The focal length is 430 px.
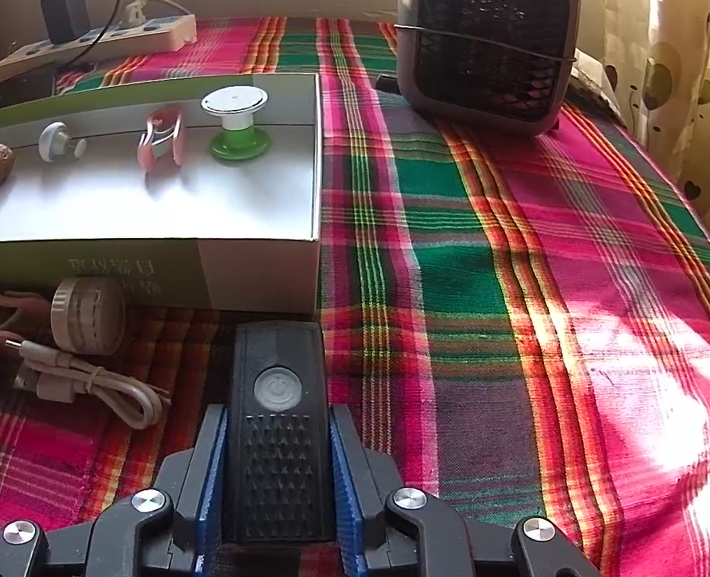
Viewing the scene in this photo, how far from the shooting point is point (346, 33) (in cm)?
42.1

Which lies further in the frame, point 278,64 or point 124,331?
point 278,64

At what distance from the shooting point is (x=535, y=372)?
0.147 m

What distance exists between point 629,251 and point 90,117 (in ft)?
1.081

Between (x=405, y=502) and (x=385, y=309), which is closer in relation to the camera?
(x=405, y=502)

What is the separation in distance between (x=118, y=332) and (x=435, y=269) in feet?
0.402

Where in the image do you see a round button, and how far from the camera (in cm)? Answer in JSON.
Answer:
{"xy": [279, 388], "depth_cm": 10.9}

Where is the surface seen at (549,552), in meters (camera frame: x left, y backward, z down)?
(-0.038, -0.062, 0.046)

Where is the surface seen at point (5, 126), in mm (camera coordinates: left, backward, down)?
(233, -209, -119)

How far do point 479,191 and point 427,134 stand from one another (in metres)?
0.060

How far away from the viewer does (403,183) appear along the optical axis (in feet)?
0.711

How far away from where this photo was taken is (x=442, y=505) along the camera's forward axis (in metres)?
0.077

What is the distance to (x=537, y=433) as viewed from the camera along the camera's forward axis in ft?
0.428

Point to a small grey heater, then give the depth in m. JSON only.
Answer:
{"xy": [486, 29], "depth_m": 0.219}

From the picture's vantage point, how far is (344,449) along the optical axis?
95mm

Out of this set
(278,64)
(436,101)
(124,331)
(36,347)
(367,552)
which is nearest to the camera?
(367,552)

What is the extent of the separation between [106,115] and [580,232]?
0.284 m

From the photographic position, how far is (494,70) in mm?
235

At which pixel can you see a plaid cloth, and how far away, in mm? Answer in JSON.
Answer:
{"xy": [521, 274], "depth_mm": 180}

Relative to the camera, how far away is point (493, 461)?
12.3 centimetres

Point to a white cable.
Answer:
(94, 383)
